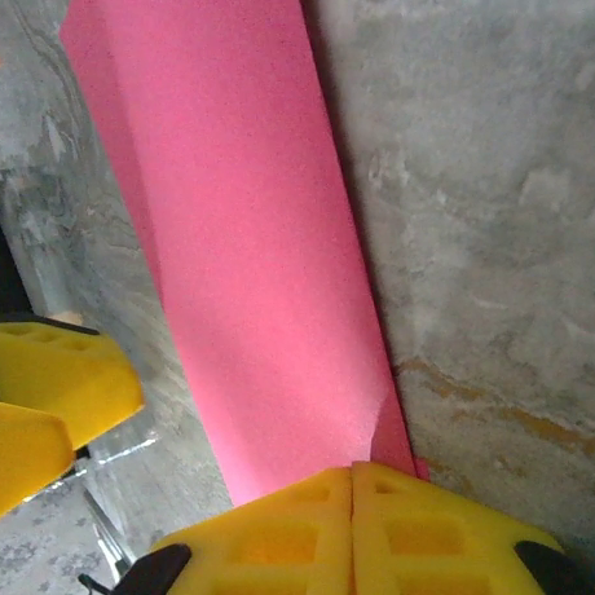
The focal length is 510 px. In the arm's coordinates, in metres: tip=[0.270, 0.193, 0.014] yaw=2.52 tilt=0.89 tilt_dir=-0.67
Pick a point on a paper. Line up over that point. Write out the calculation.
Paper: at (197, 76)
Spot straight below the gripper: (367, 481)
Error right in the picture ≈ -0.043 m
Error up in the picture ≈ 0.071 m
Picture right, in the arm's axes = (cos(yaw), sin(yaw)) = (cos(2.52), sin(2.52)) = (-0.813, 0.582)
Picture up, in the arm's axes = (-sin(yaw), cos(yaw)) = (-0.582, -0.813)
Move = error right × picture right + error up × picture up = -0.043 × (-0.813, 0.582) + 0.071 × (-0.582, -0.813) = (-0.006, -0.083) m
Target = tip + move = (0.270, 0.193) + (-0.006, -0.083) = (0.264, 0.110) m
Distance to move = √((-0.006)² + (-0.083)²) = 0.083 m
Already lined up (within 0.02 m)? 0.083 ≥ 0.02, so no
